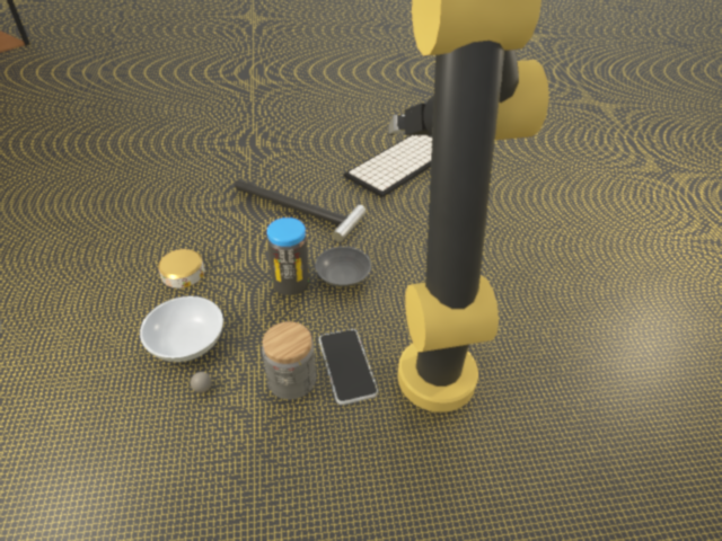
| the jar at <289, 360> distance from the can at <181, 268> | 37.2 cm. |
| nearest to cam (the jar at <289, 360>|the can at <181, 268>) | The jar. |
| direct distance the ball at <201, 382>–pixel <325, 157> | 75.7 cm. |
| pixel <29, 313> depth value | 100.3 cm. |
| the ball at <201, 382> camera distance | 86.6 cm. |
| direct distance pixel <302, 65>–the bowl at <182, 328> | 119.7 cm. |
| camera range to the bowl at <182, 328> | 98.0 cm. |
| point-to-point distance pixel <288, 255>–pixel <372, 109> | 81.7 cm. |
